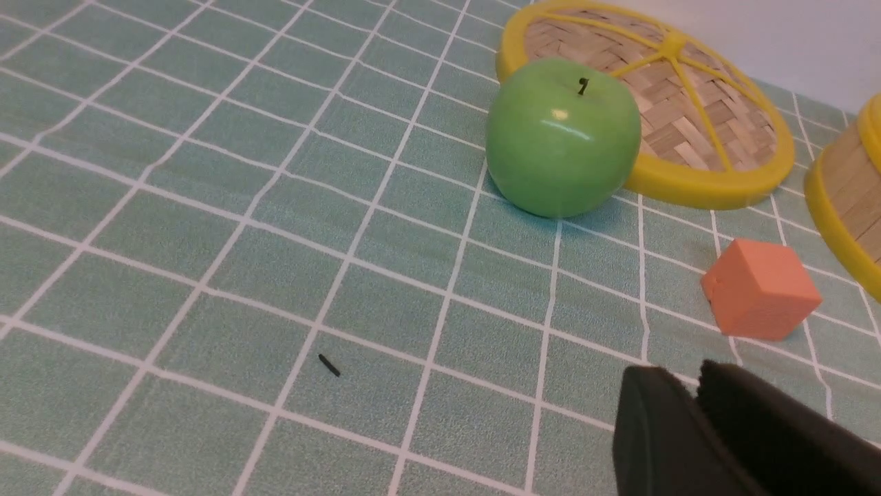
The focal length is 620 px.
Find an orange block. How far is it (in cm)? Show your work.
Location: (762, 295)
Opposite edges: (719, 327), (795, 254)
Size in the image = √((795 − 719)² + (327 − 254)²) = 105 px
Actual size ≈ 5.2 cm
Depth = focal length × actual size ÷ size in the image = 620 × 5.2 ÷ 105 = 30.7 cm
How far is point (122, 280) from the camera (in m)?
0.24
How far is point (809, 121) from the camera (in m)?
0.51
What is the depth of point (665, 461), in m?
0.09
